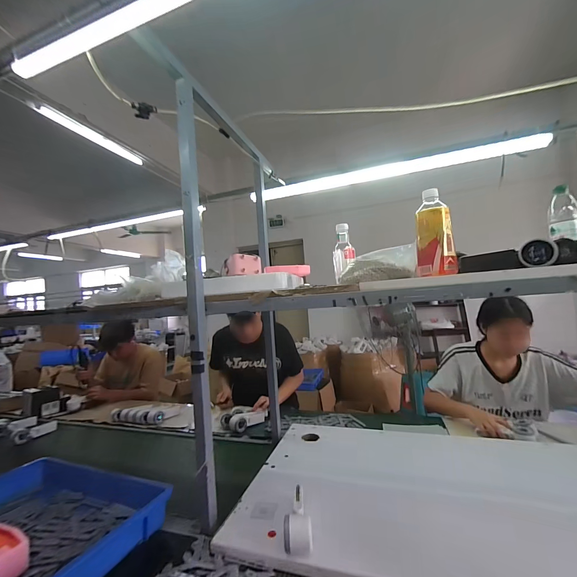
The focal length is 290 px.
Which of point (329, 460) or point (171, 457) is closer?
point (329, 460)

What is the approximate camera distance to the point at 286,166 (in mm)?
1237

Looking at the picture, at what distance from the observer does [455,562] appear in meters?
0.530

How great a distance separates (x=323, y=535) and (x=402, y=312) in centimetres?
133.6

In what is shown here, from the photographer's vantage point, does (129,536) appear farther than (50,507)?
No

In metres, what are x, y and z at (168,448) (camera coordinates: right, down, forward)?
(-0.555, 0.738, 1.329)

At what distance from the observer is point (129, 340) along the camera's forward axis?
1.868 metres

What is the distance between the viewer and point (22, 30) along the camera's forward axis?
1.886ft

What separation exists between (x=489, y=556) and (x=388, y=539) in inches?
6.97

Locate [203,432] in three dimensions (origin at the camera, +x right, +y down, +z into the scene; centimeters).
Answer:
(-19.5, 32.9, 65.6)

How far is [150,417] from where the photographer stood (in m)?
1.331

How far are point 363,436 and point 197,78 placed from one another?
119.3 centimetres

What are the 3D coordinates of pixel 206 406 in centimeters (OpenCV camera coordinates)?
(-18.9, 27.4, 66.8)

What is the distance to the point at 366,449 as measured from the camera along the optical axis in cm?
91.2

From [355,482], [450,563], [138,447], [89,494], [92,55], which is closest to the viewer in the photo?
[450,563]

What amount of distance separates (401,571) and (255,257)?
72.9 cm

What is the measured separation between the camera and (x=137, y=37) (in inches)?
23.90

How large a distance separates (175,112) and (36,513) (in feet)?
3.691

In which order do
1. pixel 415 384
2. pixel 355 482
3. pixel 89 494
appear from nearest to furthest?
pixel 355 482 < pixel 89 494 < pixel 415 384

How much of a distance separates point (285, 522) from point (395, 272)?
549 millimetres

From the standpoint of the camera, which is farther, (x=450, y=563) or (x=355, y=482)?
(x=355, y=482)

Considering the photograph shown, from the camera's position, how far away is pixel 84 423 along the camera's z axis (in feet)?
4.540

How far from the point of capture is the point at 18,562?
567 mm
